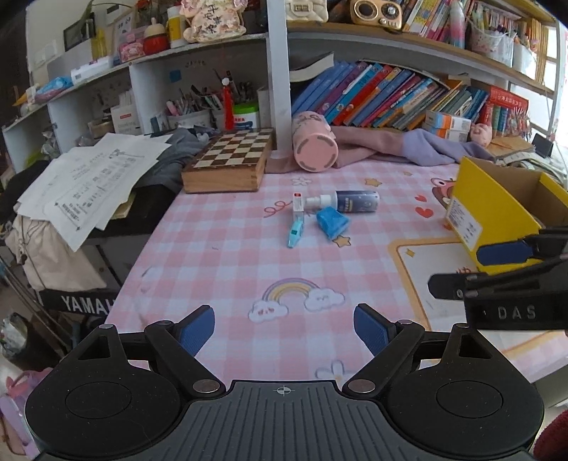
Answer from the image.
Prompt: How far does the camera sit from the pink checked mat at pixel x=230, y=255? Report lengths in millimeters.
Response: 351 millimeters.

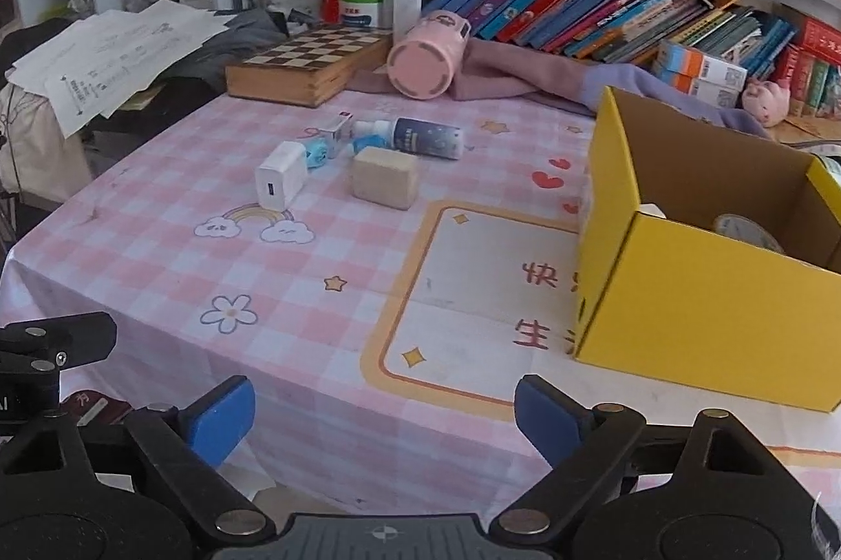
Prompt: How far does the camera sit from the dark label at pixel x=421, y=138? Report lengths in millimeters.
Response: 482 millimeters.

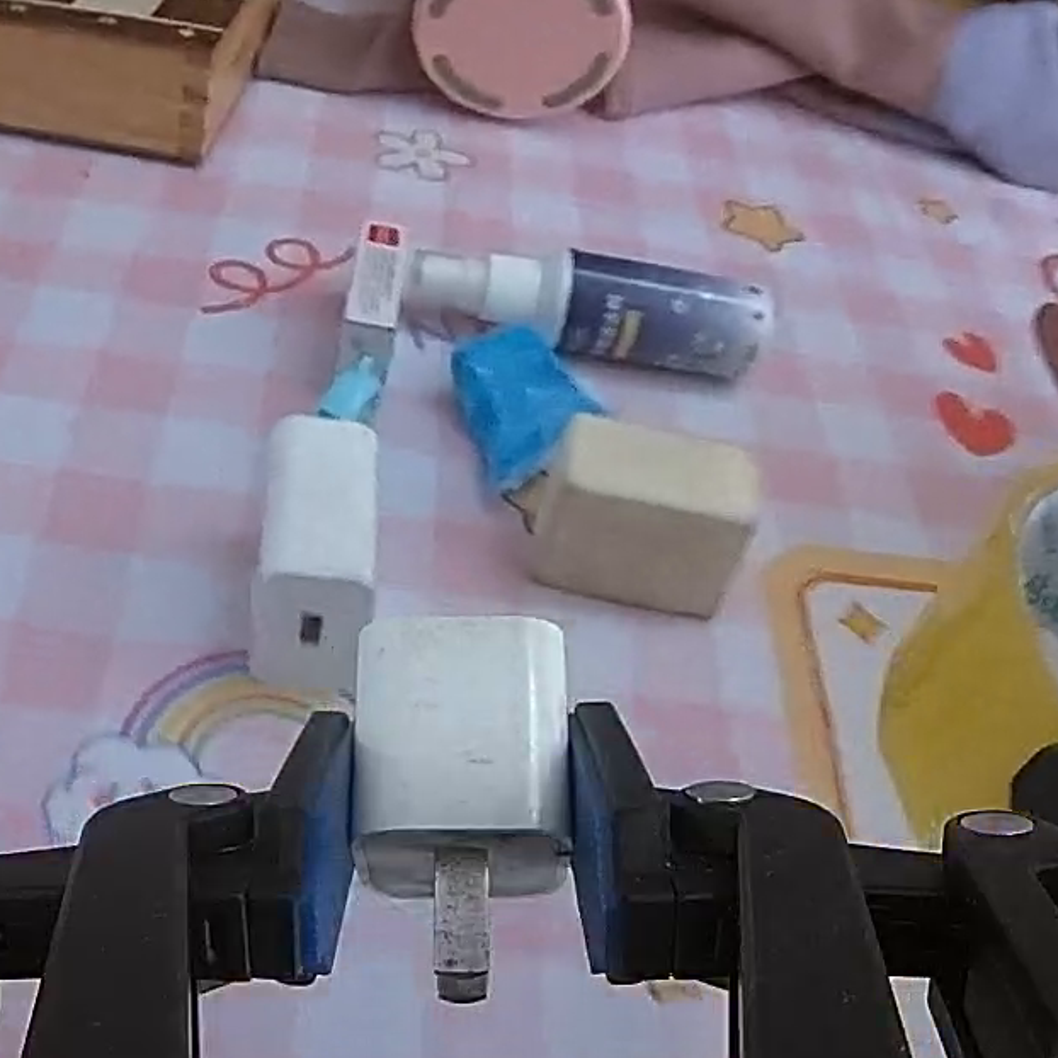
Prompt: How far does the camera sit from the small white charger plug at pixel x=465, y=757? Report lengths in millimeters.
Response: 135 millimeters.

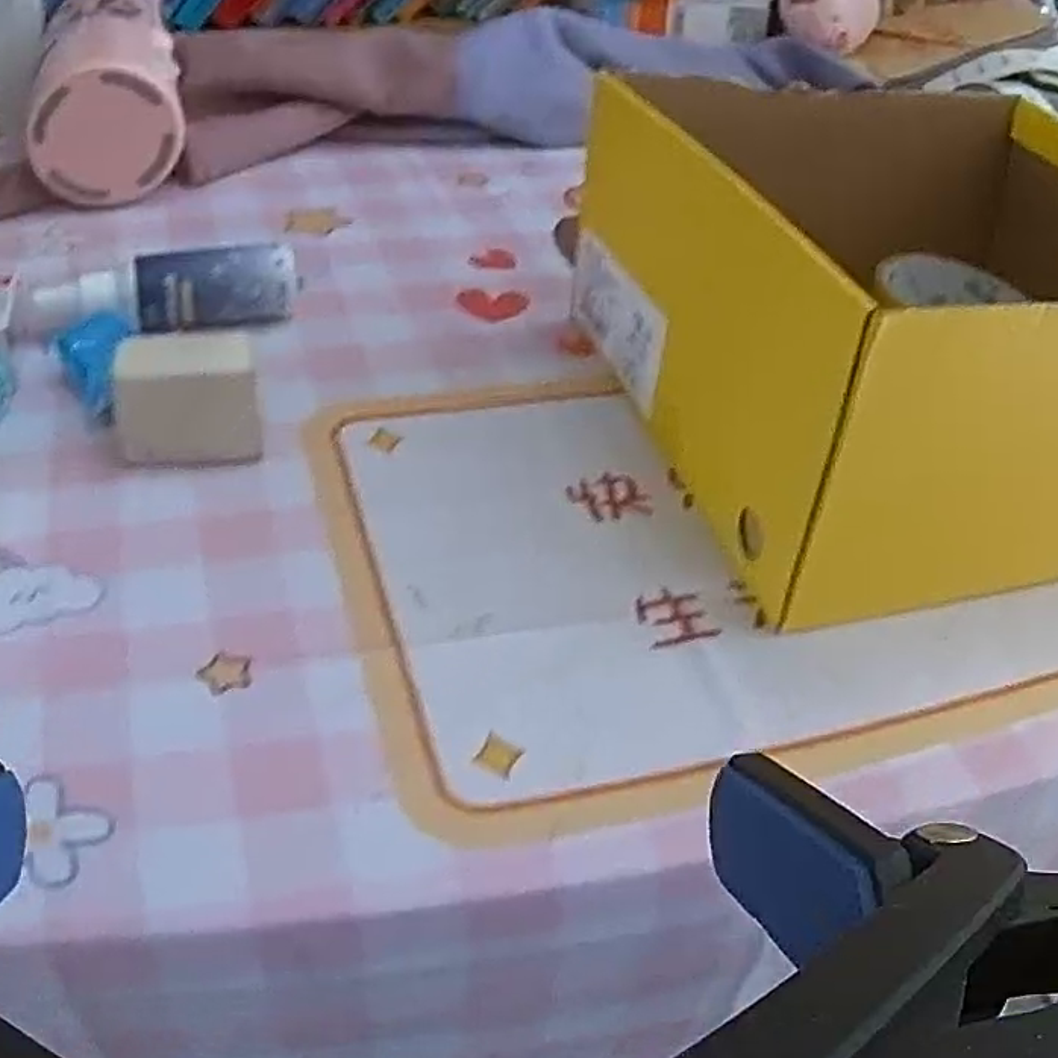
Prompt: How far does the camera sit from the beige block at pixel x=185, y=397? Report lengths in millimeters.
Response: 404 millimeters.

